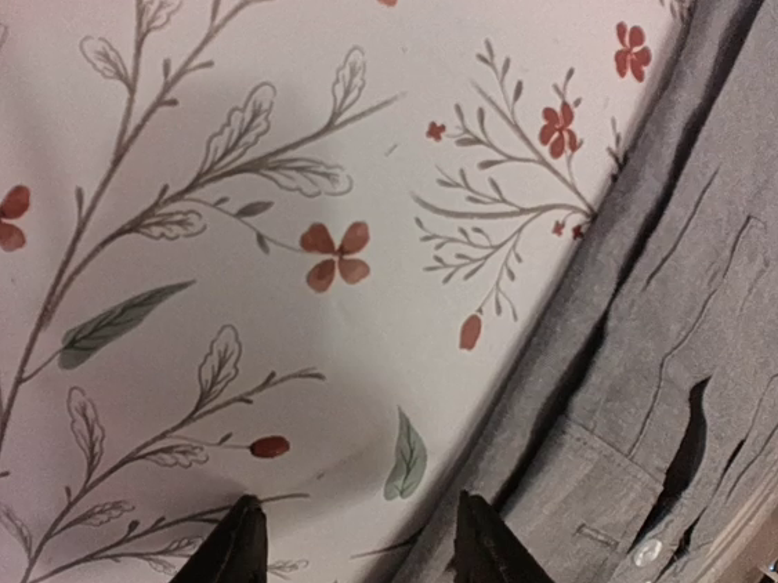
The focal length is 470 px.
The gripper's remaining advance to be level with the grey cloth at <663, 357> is 3.8cm.
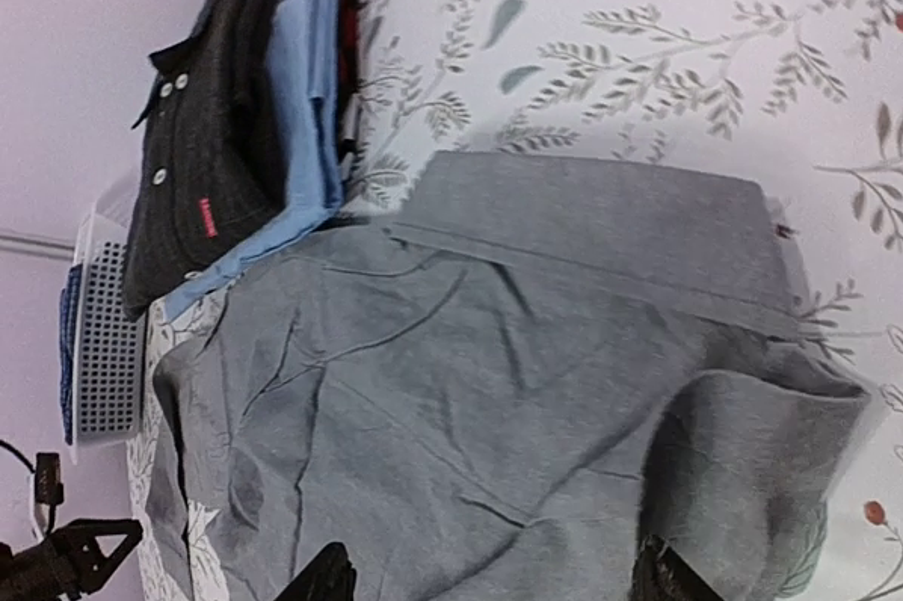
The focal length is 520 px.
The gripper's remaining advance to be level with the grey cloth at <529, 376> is 9.1cm.
